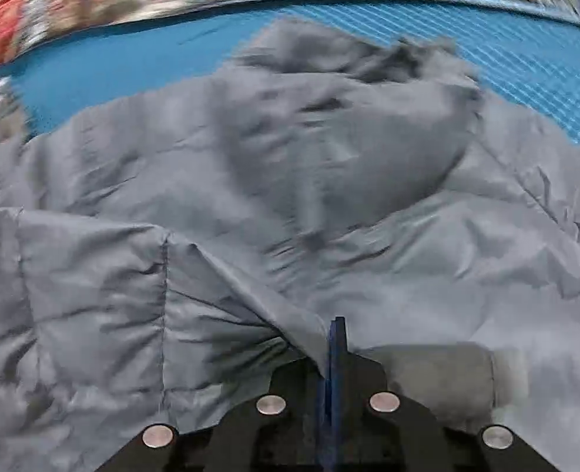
Q1. Less than 10 centimetres between the lens and point [565, 121]? (Y/N)
A1. N

Q2. Tell me how far into the scene point [73, 99] sits, measured from the camera. Answer in a sentence.
A2. The photo places point [73, 99] at a depth of 36.9 centimetres.

Q3. I'd like the distance from the camera to point [353, 119]. Answer in a sentence.
A3. Point [353, 119] appears at a camera distance of 16.1 centimetres.

Q4. If you measured straight from point [73, 99] to point [353, 119] with a ruler, what would you get? Answer in a sentence.
A4. Measured point to point, point [73, 99] and point [353, 119] are 38.5 centimetres apart.

Q5. Distance between point [565, 121] and point [383, 12] please
Answer in a sentence.
A5. The distance of point [565, 121] from point [383, 12] is about 21.9 centimetres.

Q6. Does point [87, 31] sit beyond the 30 centimetres mark from the camera? (Y/N)
A6. Y

